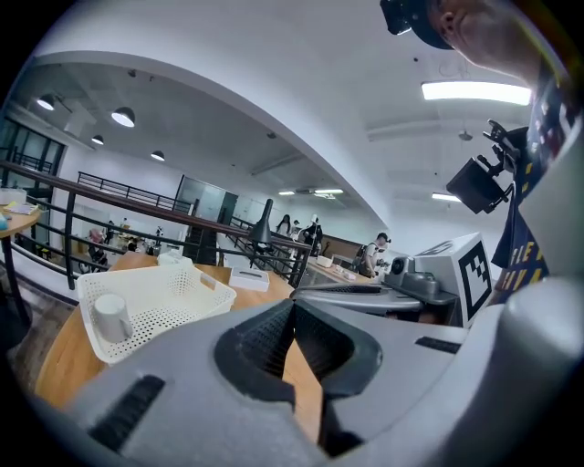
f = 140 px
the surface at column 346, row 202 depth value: 5.2 m
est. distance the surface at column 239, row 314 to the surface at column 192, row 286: 0.5 m
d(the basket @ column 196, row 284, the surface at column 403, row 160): 4.0 m
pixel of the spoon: no spoon in view
